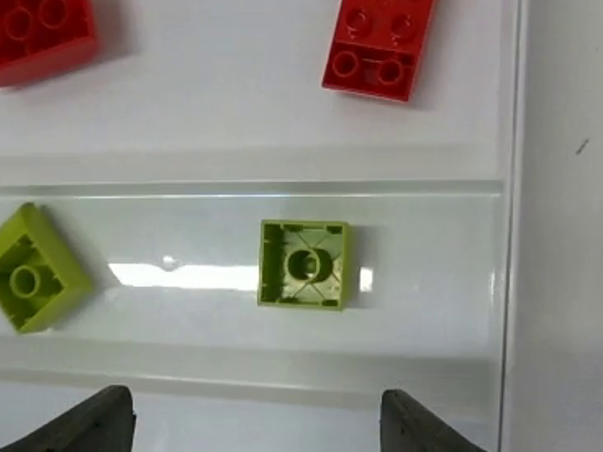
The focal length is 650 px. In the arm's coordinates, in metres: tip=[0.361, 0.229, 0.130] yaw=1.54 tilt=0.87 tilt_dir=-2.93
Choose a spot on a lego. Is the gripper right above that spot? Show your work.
Lego: pixel (25, 31)
Spot straight below the gripper: (341, 359)
Gap right in the image ≈ -0.126 m
Gap up in the image ≈ 0.132 m
Image right, in the arm's axes = (cos(yaw), sin(yaw)) = (cos(1.54), sin(1.54)) = (0.031, 1.000)
Image up, in the arm's axes = (-sin(yaw), cos(yaw)) = (-1.000, 0.031)
Move = gap right × image right + gap up × image up = -0.126 × (0.031, 1.000) + 0.132 × (-1.000, 0.031) = (-0.136, -0.122) m
New position = tip + move = (0.361, 0.229) + (-0.136, -0.122) = (0.225, 0.107) m
Distance to move = √((-0.136)² + (-0.122)²) = 0.183 m
Lined up (within 0.02 m)? 0.183 ≥ 0.02, so no
